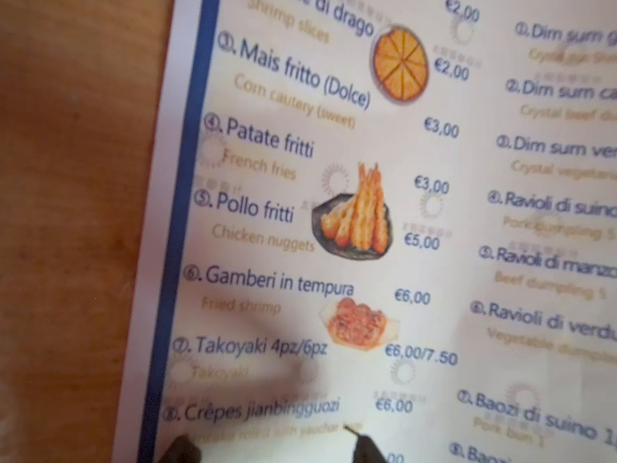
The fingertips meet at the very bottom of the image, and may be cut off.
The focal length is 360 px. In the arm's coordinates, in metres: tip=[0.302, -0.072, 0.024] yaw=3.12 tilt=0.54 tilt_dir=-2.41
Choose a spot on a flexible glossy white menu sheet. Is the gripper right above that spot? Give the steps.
Flexible glossy white menu sheet: at (458, 246)
Going straight down, the gripper lands at: (261, 439)
Offset right in the image ~ 0.068 m
Offset up in the image ~ 0.049 m
Image right, in the arm's axes = (cos(yaw), sin(yaw)) = (cos(3.12), sin(3.12)) = (-1.000, 0.022)
Image up, in the arm's axes = (-sin(yaw), cos(yaw)) = (-0.022, -1.000)
Move = offset right * image right + offset up * image up = 0.068 * (-1.000, 0.022) + 0.049 * (-0.022, -1.000) = (-0.069, -0.048) m
Target = tip + move = (0.302, -0.072) + (-0.069, -0.048) = (0.233, -0.120) m
Distance to move = sqrt((-0.069)**2 + (-0.048)**2) = 0.084 m
Lined up (within 0.02 m)? 0.084 >= 0.02, so no
